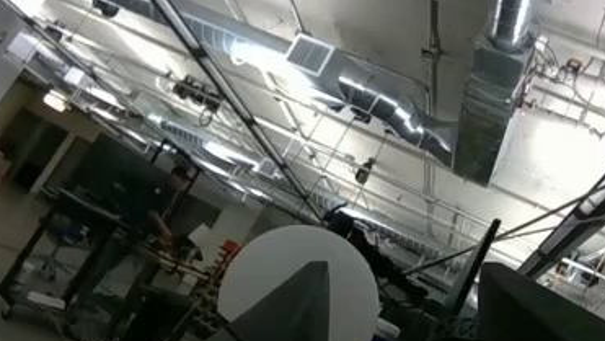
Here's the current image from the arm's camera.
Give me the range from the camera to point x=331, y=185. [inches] The depth is 194.3 in.
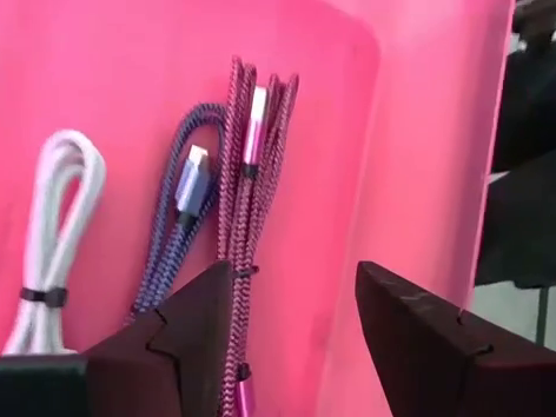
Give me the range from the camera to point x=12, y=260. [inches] The depth is 5.2 in.
